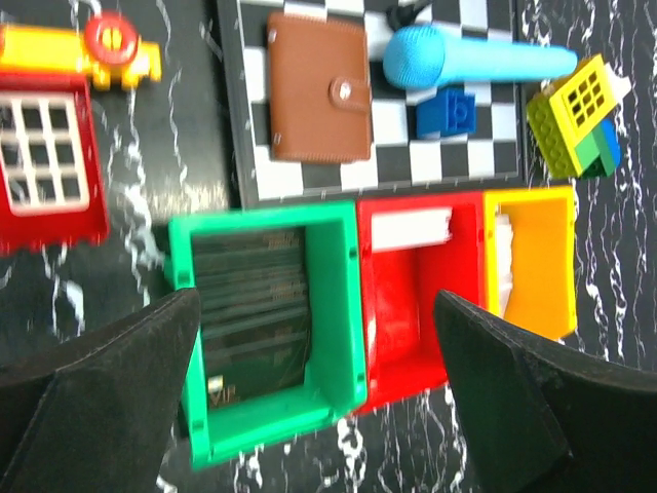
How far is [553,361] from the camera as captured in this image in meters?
0.081

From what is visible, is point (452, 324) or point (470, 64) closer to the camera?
point (452, 324)

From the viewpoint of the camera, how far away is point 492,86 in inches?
15.65

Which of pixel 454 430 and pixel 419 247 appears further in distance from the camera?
pixel 454 430

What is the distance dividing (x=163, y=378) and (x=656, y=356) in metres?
0.767

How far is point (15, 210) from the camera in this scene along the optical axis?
24.9cm

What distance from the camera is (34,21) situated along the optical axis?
250 mm

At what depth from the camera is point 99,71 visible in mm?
229

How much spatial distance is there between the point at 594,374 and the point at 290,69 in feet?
0.898

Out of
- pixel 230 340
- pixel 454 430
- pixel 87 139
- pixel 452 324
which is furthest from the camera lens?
pixel 454 430

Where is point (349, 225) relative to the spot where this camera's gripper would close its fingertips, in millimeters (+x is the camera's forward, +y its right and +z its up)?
(120, 21, 34)

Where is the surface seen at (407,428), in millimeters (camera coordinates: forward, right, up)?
(407, 88, -182)

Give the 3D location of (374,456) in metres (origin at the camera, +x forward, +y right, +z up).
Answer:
(0.391, 0.052, -0.202)

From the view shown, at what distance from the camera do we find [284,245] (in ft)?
1.027

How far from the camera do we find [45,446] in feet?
0.216

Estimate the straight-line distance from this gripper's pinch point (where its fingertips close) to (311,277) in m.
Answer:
0.171

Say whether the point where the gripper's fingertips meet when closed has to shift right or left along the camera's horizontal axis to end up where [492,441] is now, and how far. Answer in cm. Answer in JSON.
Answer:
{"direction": "right", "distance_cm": 4.5}

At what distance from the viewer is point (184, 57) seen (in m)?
0.290

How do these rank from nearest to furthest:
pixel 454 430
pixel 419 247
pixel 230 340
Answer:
1. pixel 230 340
2. pixel 419 247
3. pixel 454 430

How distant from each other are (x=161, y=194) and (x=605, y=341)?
0.598 m

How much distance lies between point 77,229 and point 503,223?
38.4cm

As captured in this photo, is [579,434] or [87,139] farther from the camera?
[87,139]

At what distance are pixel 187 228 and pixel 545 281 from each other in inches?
13.95

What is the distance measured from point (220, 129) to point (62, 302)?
0.538 ft

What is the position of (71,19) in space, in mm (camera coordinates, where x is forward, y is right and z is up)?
(258, -162, 150)

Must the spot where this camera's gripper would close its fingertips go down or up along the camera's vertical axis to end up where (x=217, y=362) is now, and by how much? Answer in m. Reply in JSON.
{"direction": "down", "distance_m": 0.065}

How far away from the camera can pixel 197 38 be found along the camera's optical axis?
0.961 feet
